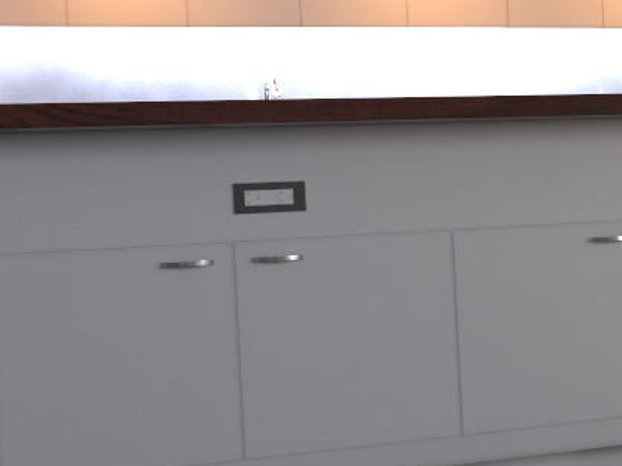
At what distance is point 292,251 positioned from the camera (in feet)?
9.80

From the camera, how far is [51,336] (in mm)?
2857

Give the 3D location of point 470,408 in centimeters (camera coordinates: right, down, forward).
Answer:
(37, 41, 309)

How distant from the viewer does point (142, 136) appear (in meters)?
2.91

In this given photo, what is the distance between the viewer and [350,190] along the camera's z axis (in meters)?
3.02

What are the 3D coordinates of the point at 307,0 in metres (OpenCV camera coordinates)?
(-0.01, -1.00, 5.74)

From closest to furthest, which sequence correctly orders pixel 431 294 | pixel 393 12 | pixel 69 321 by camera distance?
1. pixel 69 321
2. pixel 431 294
3. pixel 393 12

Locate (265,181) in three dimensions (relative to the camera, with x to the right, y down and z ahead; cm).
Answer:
(-10, -11, 297)

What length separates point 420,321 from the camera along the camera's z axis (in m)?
3.06

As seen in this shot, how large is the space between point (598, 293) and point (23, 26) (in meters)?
3.09

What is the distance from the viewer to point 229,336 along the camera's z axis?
2.95 metres

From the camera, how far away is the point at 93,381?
288 cm

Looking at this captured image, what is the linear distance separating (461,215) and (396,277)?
0.70ft

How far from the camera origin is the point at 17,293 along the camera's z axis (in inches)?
112

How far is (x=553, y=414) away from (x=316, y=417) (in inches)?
23.2

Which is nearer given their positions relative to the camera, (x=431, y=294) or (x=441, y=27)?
(x=431, y=294)

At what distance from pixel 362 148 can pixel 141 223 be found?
526mm

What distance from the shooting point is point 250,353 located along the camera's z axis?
296cm

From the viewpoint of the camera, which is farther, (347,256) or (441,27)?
(441,27)

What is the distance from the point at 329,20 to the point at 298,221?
9.60 feet

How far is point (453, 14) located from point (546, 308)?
3008 mm

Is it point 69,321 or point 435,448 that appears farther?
point 435,448

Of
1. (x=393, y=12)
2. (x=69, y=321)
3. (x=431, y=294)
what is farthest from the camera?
(x=393, y=12)
